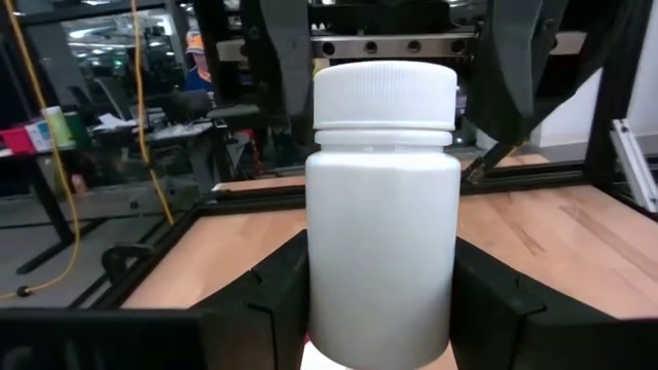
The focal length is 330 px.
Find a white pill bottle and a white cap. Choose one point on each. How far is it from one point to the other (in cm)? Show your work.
White pill bottle: at (382, 174), depth ≈ 7.4 cm
White cap: at (389, 94), depth ≈ 7.4 cm
Offset in the image plane ≈ 1.8 cm
Depth offset = 7.4 - 7.4 = 0.0 cm
Distance = √(offset in the image plane² + depth offset²) = √(1.8² + 0.0²) = 1.8 cm
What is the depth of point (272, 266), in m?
0.077
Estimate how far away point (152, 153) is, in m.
2.162
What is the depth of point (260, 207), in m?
0.642
